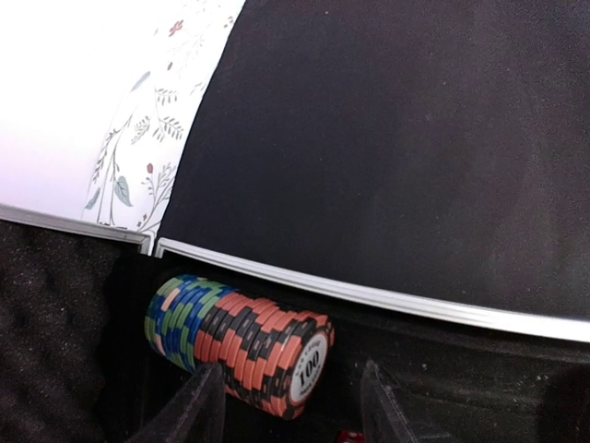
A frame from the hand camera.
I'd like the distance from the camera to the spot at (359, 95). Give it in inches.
5.5 in
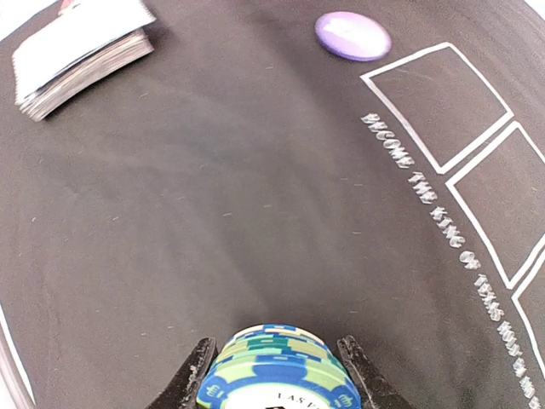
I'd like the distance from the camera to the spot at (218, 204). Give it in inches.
5.1 in
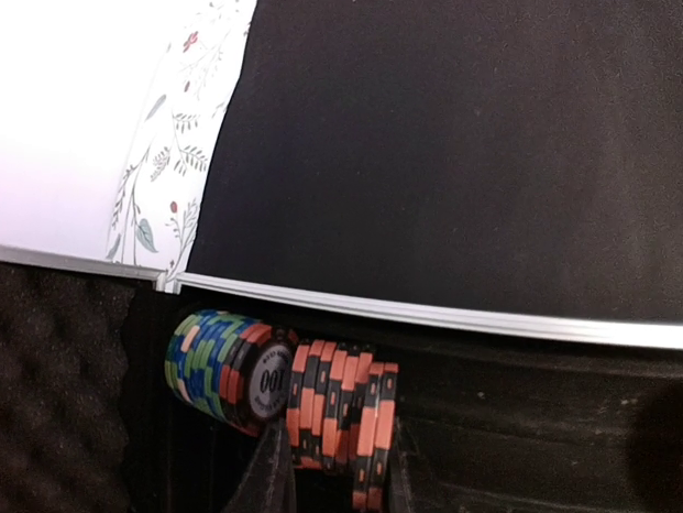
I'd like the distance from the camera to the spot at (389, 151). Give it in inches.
5.5 in
